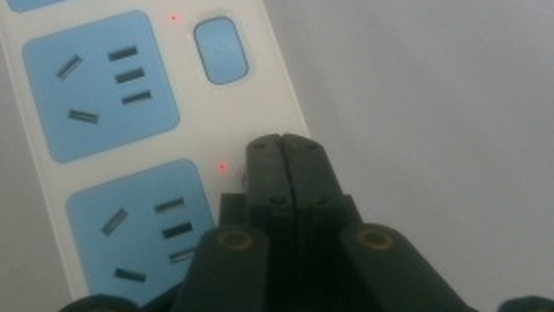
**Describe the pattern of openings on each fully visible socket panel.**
Three parallel slots and two angled slots

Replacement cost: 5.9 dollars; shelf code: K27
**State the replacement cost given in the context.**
5.9 dollars

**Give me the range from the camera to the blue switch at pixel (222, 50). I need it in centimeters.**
11.5 centimeters

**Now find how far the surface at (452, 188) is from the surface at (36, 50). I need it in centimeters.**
13.6 centimeters

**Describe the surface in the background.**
A plain, light grey surface

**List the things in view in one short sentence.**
A white power strip with blue sockets, a blue switch and red lights is in view, along with a black gripper.

